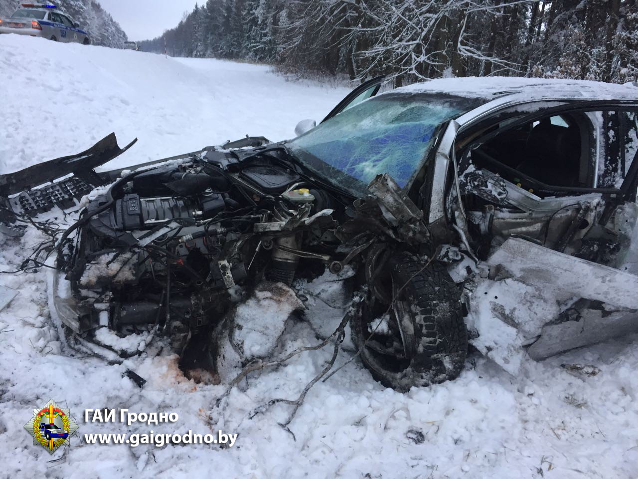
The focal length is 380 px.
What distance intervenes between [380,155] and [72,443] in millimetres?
2472

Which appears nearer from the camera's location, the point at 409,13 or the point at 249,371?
the point at 249,371

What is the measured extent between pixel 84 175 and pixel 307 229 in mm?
2561

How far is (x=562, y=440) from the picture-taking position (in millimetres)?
1991

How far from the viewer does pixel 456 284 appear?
2377mm

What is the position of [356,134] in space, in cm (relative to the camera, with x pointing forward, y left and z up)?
(305, -31, 85)

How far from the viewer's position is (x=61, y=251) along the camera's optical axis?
2.55 m

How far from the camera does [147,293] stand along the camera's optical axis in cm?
255

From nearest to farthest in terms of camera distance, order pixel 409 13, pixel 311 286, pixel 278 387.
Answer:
pixel 278 387
pixel 311 286
pixel 409 13

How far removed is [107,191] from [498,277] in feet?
8.99

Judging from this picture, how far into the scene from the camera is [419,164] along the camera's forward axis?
2.48m

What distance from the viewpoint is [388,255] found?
2453mm

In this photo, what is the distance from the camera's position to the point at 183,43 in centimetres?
7394

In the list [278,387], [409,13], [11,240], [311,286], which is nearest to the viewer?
[278,387]

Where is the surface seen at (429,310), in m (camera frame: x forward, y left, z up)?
(2.19, -0.65, -0.41)

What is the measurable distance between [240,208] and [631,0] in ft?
52.0

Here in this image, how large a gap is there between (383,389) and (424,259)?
2.80 feet

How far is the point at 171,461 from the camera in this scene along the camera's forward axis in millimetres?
1889

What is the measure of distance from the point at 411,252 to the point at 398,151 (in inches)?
28.8

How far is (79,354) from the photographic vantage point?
2396 millimetres

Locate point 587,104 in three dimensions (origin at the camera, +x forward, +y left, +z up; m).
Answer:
(2.46, -1.75, 0.88)

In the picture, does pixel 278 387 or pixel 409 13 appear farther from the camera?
pixel 409 13
